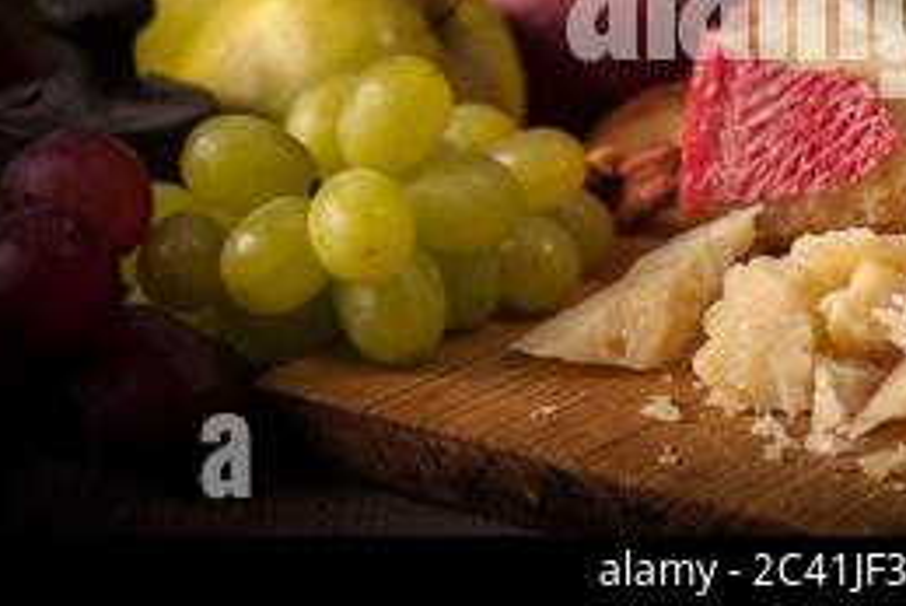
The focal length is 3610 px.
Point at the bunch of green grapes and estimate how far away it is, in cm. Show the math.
Position in the image: (372, 222)
Endpoints: (141, 246), (599, 201)
Span in the image = sqrt((599 - 141)^2 + (246 - 201)^2) = 460 px
Actual span: about 9.8 cm
Depth = focal length * actual span / span in the image = 3610 * 9.8 / 460 = 76.9 cm
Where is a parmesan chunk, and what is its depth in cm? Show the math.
Position in the image: (648, 303)
Endpoints: (533, 355), (753, 232)
Span in the image = sqrt((753 - 533)^2 + (355 - 232)^2) = 252 px
Actual span: about 5.4 cm
Depth = focal length * actual span / span in the image = 3610 * 5.4 / 252 = 77.4 cm
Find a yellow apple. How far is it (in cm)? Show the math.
Position in the image: (351, 26)
Endpoints: (187, 43), (501, 22)
Span in the image = sqrt((501 - 187)^2 + (43 - 22)^2) = 315 px
Actual span: about 7.5 cm
Depth = focal length * actual span / span in the image = 3610 * 7.5 / 315 = 86.0 cm
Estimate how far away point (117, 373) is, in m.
0.723
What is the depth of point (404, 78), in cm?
76.9
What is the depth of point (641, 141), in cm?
87.3
